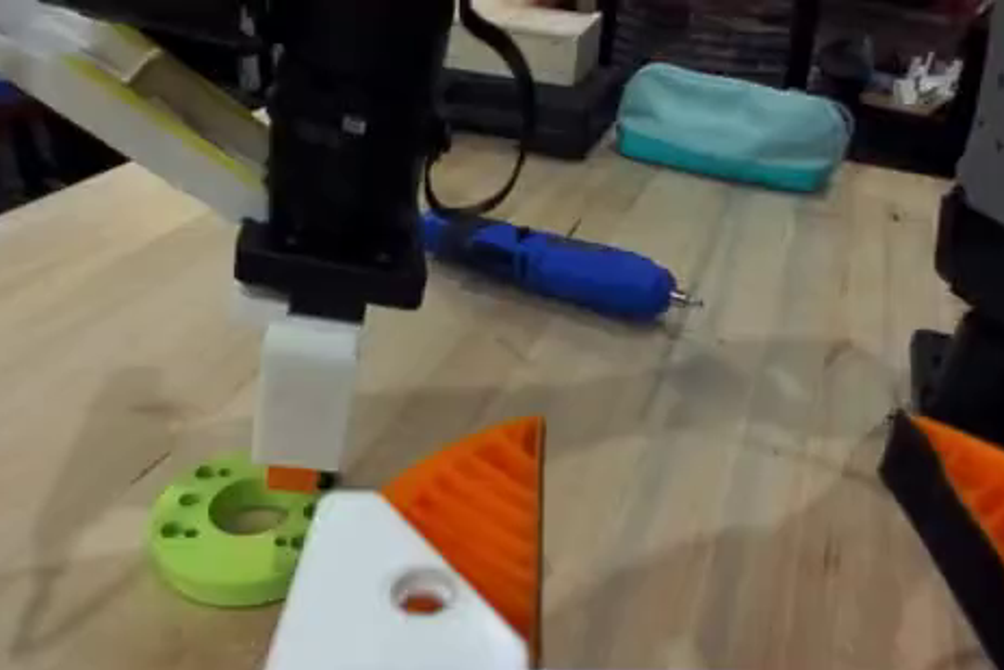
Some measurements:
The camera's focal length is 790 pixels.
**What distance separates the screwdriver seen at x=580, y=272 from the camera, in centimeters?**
Close to 54.4 centimeters.

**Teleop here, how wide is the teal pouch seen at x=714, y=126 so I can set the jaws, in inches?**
3.9 inches

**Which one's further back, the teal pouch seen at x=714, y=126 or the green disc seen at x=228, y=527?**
The teal pouch lies farther out.

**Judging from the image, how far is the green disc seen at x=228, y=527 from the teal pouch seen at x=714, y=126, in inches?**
Approximately 24.8 inches.

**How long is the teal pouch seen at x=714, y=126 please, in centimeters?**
Around 22.5 centimeters long.

